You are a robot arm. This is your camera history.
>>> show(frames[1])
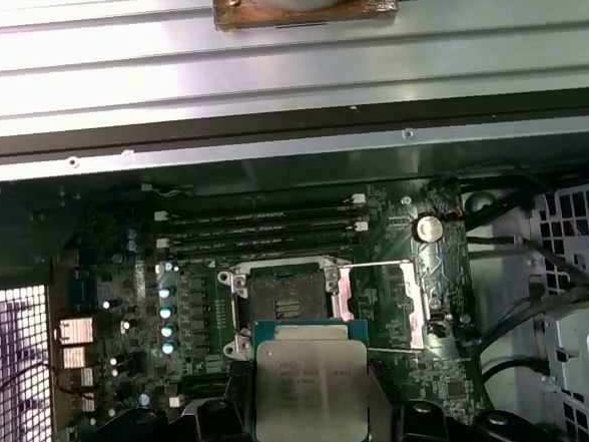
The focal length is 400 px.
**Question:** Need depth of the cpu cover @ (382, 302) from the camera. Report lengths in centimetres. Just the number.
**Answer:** 30.6

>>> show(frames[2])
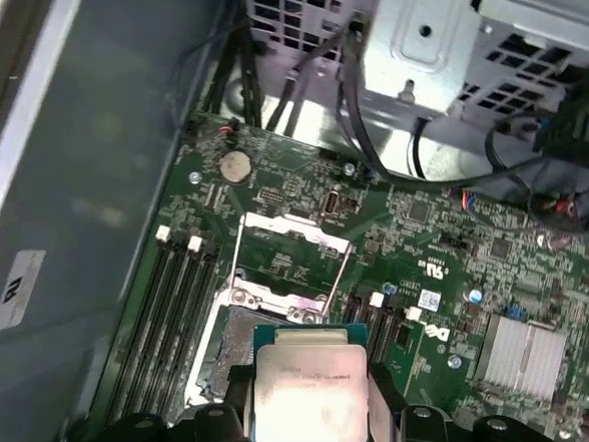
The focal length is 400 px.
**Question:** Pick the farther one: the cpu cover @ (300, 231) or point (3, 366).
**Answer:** cpu cover @ (300, 231)

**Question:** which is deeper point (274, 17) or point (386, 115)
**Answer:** point (386, 115)

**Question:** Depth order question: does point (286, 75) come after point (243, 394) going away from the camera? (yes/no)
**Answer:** yes

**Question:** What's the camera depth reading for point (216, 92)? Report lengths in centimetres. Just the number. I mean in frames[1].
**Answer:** 33.8

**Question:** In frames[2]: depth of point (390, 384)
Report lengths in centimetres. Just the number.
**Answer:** 13.5

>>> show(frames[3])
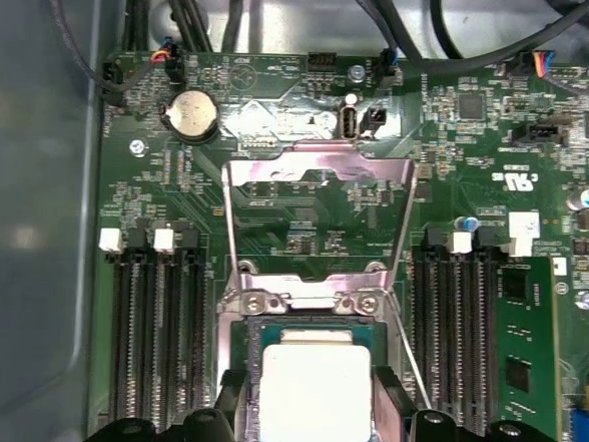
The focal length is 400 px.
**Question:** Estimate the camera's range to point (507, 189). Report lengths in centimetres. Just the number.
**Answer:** 17.6

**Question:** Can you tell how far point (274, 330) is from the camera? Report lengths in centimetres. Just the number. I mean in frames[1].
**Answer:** 15.4

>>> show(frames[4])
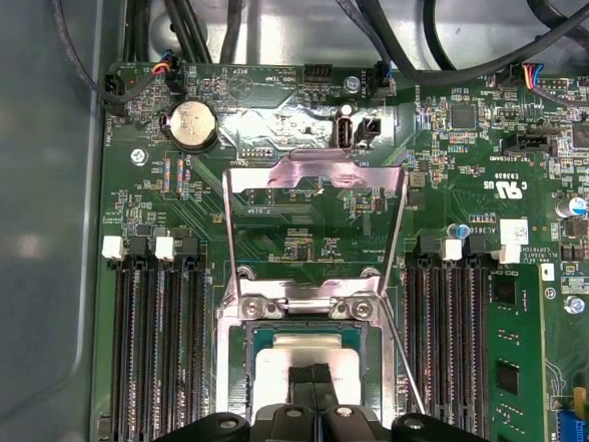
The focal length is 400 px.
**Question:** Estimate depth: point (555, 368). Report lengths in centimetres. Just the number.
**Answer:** 17.7

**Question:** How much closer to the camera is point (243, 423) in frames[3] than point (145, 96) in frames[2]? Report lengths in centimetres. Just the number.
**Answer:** 6.9

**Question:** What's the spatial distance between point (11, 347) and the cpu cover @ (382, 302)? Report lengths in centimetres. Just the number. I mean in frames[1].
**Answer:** 29.2

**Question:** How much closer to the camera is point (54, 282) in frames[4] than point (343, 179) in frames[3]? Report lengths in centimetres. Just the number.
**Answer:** 3.1

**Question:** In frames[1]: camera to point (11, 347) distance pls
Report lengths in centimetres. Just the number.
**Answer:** 30.6

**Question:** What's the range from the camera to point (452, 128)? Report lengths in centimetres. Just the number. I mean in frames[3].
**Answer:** 17.8

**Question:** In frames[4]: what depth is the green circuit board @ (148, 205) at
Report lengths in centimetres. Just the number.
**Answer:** 17.2

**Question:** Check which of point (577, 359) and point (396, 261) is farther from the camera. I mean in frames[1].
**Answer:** point (396, 261)

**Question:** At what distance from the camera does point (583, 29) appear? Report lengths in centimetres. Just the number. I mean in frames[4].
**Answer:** 18.1

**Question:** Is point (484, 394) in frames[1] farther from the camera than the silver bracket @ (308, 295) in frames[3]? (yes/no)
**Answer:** yes

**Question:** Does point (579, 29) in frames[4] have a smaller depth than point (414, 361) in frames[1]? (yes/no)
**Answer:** yes

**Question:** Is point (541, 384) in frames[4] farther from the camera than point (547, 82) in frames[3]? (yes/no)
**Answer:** no

